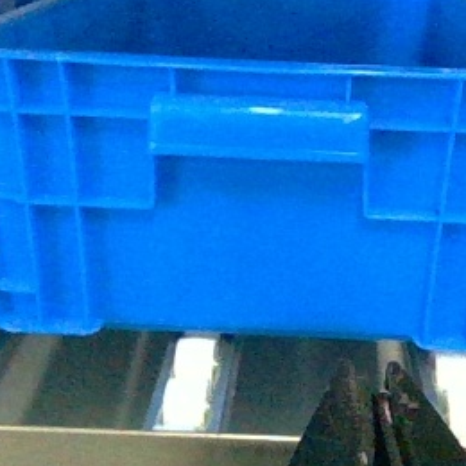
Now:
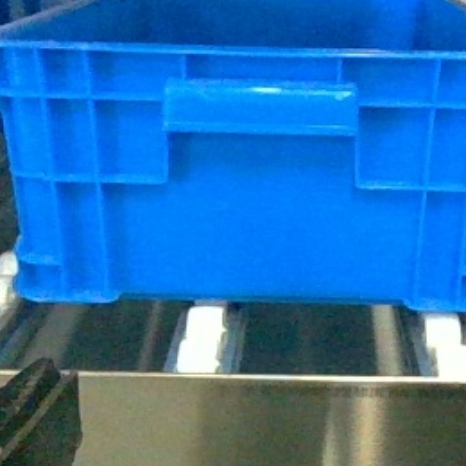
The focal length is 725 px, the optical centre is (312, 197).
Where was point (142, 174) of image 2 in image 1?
[126, 198]
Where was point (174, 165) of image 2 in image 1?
[162, 189]
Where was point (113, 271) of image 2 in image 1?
[94, 300]
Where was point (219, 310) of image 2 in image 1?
[211, 343]
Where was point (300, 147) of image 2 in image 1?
[302, 172]
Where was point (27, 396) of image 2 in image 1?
on the gripper
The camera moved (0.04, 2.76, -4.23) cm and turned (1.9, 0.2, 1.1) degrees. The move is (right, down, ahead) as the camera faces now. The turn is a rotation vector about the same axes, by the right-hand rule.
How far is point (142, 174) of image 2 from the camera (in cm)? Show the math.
Same point in image 1: (126, 198)
Lens distortion: small
Corrected for the turn = (126, 198) rotated by (-1.9, -0.2, -1.1) degrees = (123, 226)
Shift in y = 226 - 174 = 52 px
Pixels from centre = 226 - 197 = 29 px
Depth = (focal length * move down - pixels from centre * move ahead) / shift = (725 * 2.76 - 29 * (-4.23)) / 52 = (2001 - (-122.67)) / 52 = 2123.67 / 52 = 40.8 cm
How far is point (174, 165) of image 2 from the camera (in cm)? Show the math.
Same point in image 1: (162, 189)
Lens distortion: small
Corrected for the turn = (162, 189) rotated by (-1.9, -0.2, -1.1) degrees = (159, 216)
Shift in y = 216 - 165 = 51 px
Pixels from centre = 216 - 197 = 19 px
Depth = (focal length * move down - pixels from centre * move ahead) / shift = (725 * 2.76 - 19 * (-4.23)) / 51 = (2001 - (-80.37)) / 51 = 2081.37 / 51 = 40.8 cm
